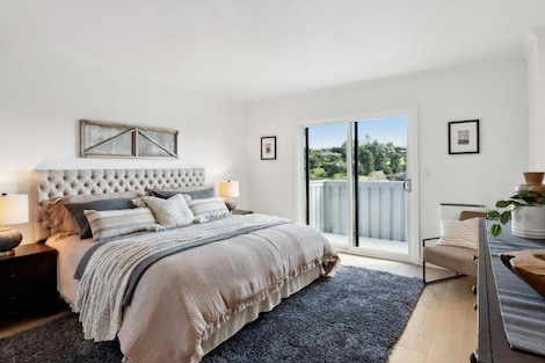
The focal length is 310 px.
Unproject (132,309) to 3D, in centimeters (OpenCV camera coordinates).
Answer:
(-87, 79, 201)

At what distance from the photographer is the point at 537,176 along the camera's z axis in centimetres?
133

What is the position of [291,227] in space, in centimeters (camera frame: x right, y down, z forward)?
(21, 47, 314)

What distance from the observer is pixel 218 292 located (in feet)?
6.89

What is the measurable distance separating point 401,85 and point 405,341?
9.92 ft

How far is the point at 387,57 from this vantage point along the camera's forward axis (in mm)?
3203

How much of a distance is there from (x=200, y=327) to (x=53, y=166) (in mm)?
2455

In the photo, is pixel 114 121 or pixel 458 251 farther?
pixel 114 121

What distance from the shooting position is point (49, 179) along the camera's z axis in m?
3.15

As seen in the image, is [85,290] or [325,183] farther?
[325,183]

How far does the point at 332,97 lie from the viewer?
14.8 feet

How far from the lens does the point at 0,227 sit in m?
2.90

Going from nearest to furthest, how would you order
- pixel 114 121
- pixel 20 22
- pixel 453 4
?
pixel 453 4, pixel 20 22, pixel 114 121

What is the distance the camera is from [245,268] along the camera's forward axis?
2.34 m

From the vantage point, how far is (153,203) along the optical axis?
334 cm

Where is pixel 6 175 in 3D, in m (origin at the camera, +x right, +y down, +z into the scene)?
(-2.42, -0.06, 2.95)

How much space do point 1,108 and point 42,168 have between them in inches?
24.6

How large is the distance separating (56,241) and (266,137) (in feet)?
10.5

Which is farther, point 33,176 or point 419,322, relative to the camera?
point 33,176

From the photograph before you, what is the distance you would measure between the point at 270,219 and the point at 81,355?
199cm

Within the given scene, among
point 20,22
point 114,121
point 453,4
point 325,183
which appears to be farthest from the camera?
point 325,183

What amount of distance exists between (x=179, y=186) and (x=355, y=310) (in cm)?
275

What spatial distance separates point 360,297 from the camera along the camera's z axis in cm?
293
